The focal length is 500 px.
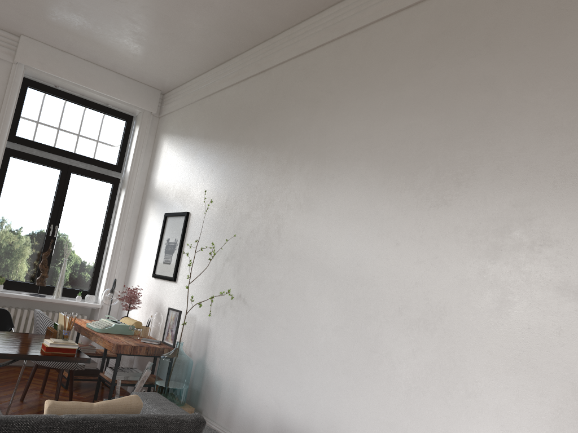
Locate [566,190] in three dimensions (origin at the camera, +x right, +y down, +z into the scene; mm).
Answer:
(1378, -182, 2486)

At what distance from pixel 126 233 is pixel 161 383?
296 centimetres

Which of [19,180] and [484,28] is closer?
[484,28]

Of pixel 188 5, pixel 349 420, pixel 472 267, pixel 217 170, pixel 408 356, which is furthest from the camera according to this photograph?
pixel 217 170

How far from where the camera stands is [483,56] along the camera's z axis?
10.0 feet

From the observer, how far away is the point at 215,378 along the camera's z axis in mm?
4604

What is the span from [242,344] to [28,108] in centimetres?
444

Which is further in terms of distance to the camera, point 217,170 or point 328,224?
point 217,170

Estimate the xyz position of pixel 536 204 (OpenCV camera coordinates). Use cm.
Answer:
(128, -12, 259)

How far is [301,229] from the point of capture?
4.09m

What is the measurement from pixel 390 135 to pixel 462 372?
167 centimetres

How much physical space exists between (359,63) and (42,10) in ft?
12.0

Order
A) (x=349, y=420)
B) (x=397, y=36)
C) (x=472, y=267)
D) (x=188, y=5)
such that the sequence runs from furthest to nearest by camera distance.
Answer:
1. (x=188, y=5)
2. (x=397, y=36)
3. (x=349, y=420)
4. (x=472, y=267)

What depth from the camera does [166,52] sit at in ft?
19.2

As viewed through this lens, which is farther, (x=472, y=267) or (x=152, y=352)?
(x=152, y=352)

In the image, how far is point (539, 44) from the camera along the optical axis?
2.77 metres

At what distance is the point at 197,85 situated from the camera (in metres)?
6.35

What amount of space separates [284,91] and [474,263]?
8.80 ft

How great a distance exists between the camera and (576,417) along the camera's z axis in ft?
7.33

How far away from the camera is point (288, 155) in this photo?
14.7 feet

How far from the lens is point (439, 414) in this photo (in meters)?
2.76

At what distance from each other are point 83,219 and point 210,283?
280 cm

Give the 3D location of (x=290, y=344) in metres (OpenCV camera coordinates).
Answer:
(0.02, 0.91, 3.88)
